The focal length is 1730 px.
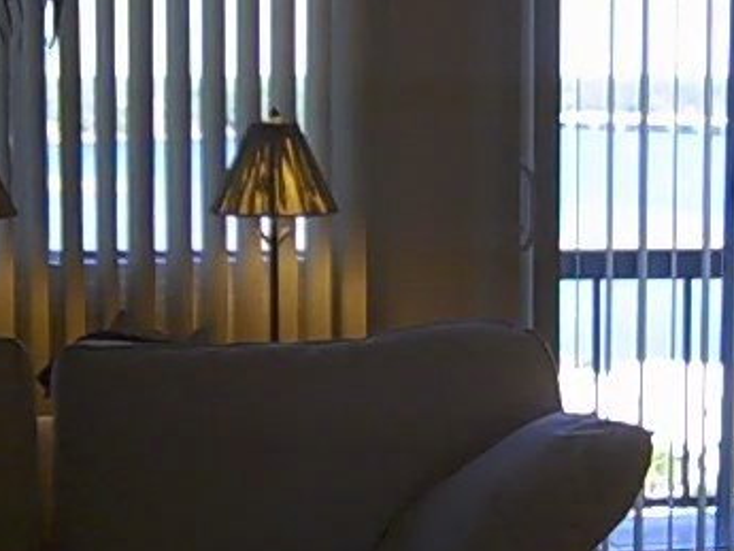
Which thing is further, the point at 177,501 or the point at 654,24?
the point at 654,24

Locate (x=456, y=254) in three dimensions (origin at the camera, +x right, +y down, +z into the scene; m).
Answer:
(0.22, -0.05, 4.30)

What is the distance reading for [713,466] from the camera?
4.36m

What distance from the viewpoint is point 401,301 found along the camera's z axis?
14.1 ft

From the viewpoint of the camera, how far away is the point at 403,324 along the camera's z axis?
170 inches

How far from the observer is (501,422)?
135 inches

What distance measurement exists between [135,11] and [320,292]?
0.80 meters

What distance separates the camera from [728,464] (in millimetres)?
4373

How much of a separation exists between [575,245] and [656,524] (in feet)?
2.45

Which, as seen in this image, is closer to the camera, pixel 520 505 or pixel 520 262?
pixel 520 505

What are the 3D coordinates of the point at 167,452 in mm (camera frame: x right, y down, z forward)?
(-389, 345, 3395)

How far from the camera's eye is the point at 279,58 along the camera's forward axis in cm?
417

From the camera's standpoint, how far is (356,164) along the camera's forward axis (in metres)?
4.23

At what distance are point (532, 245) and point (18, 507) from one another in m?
1.49

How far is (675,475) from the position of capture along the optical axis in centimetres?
435

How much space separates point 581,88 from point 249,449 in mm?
1381

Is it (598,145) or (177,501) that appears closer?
(177,501)

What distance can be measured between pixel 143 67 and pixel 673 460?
5.35 feet

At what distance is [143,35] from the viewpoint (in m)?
4.12

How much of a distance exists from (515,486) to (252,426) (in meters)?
0.67

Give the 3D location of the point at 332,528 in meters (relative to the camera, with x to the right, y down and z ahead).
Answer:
(-0.07, 0.49, 3.37)
